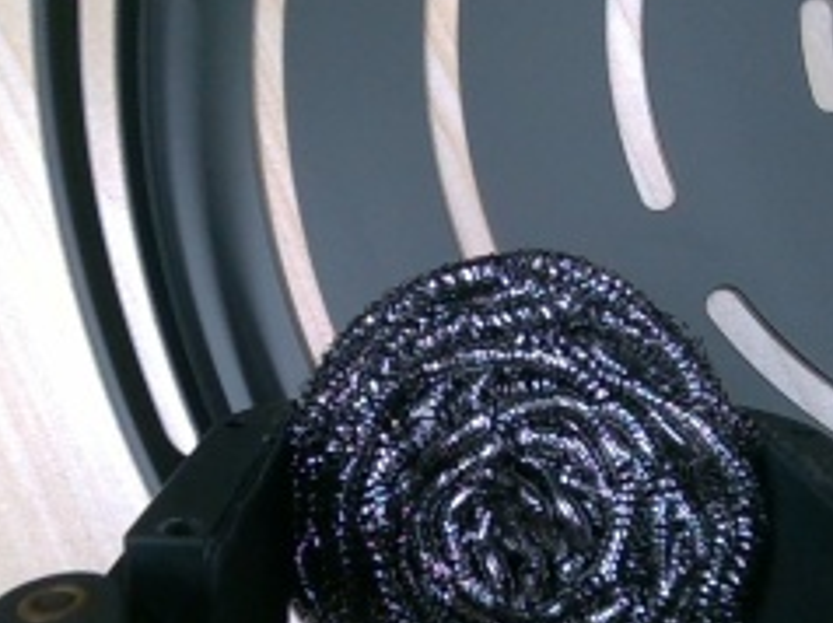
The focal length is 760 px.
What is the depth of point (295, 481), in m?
0.078
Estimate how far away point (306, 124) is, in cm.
17.3
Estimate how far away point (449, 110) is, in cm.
17.0
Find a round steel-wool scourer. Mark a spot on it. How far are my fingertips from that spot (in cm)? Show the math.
Where the fingertips would meet: pixel (493, 443), depth ≈ 11.2 cm
Round steel-wool scourer: pixel (530, 516), depth ≈ 7.0 cm
Ahead = object depth - fingertip depth = 7.0 - 11.2 = -4.2 cm
Right of the fingertips ≈ 0.0 cm
Down from the fingertips ≈ 0.4 cm
Total distance = sqrt(ahead^2 + right^2 + down^2) = sqrt((-4.2)^2 + 0.0^2 + 0.4^2) = 4.2 cm
